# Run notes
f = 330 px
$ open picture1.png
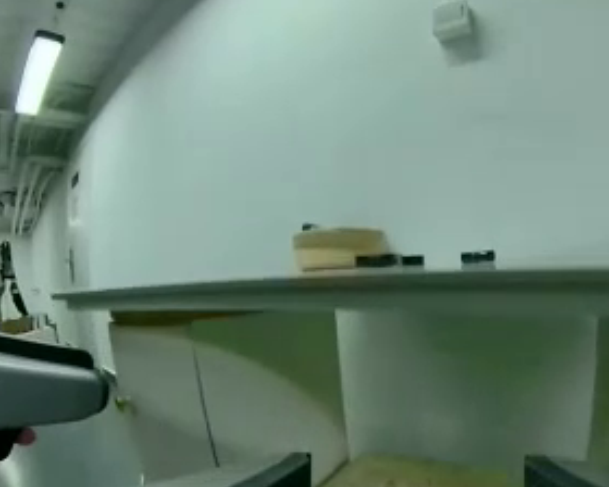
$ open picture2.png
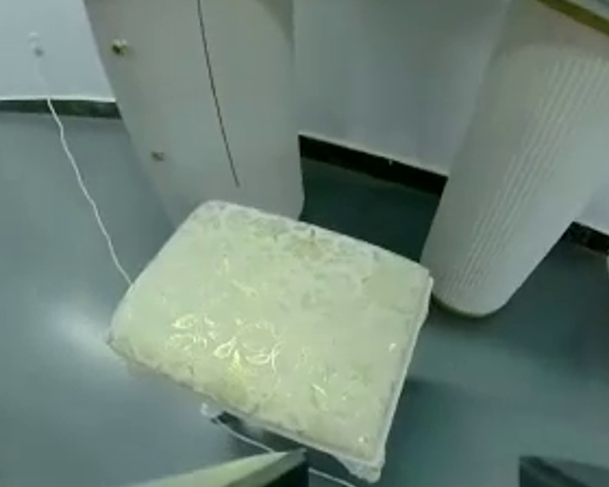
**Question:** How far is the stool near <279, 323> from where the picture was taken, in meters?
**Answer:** Approx. 0.363 m

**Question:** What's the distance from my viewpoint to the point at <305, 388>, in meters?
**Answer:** Approx. 0.315 m

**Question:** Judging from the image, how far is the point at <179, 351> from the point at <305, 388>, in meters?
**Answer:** Approx. 0.146 m

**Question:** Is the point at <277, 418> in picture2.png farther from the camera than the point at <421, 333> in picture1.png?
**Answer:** No

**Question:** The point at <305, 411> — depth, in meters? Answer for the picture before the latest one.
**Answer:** Approx. 0.504 m

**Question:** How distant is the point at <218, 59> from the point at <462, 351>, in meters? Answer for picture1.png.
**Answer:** Approx. 1.500 m

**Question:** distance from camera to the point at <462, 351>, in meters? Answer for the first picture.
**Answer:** Approx. 0.624 m

